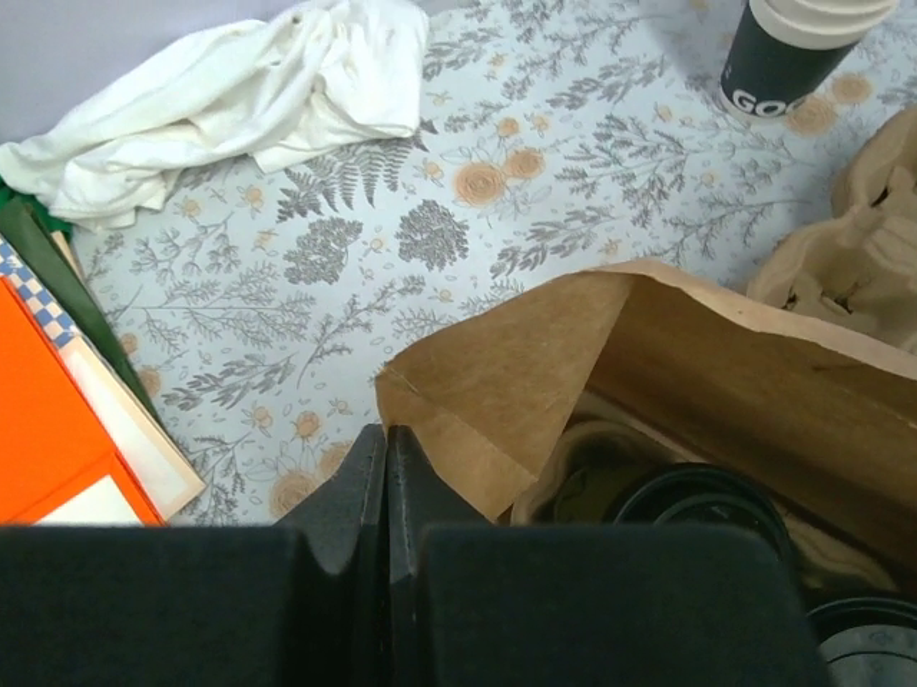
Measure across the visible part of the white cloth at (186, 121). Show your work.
Real span ≈ 38.9 cm
Opposite edges: (5, 180), (425, 45)
Apparent span = √((425 - 5)² + (180 - 45)²) = 441 px
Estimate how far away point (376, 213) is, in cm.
51.1
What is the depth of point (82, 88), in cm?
52.9
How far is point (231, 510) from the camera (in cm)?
45.8
